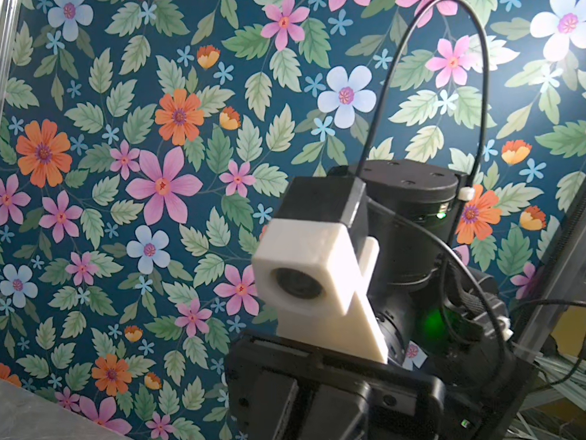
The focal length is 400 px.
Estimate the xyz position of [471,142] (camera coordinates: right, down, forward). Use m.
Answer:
(0.264, -0.107, 0.724)

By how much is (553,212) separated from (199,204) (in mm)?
567

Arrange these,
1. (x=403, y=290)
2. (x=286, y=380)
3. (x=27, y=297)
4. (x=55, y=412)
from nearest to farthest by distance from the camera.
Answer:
(x=286, y=380) → (x=403, y=290) → (x=55, y=412) → (x=27, y=297)

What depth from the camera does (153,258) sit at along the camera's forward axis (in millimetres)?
722

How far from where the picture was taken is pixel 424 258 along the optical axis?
0.789 feet

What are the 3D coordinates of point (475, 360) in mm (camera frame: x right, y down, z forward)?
(113, 87, 283)

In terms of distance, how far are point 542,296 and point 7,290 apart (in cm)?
98.0

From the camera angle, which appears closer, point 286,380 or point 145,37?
point 286,380

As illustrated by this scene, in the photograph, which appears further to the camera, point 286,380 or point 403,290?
point 403,290

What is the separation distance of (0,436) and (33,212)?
0.40 m

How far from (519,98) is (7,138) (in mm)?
881

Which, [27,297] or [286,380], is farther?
[27,297]

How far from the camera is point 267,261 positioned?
0.480 feet

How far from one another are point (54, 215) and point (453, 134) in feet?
2.36

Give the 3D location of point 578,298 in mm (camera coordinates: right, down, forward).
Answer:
(424, 121, 730)

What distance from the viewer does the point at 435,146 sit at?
0.72 m

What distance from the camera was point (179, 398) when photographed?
0.75m

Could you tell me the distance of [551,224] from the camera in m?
0.74

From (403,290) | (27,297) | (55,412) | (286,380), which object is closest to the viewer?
(286,380)

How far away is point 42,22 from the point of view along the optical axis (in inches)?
26.58

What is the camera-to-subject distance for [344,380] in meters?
0.18

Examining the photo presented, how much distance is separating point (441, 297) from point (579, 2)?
0.62 meters

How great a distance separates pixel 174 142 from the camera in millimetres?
702
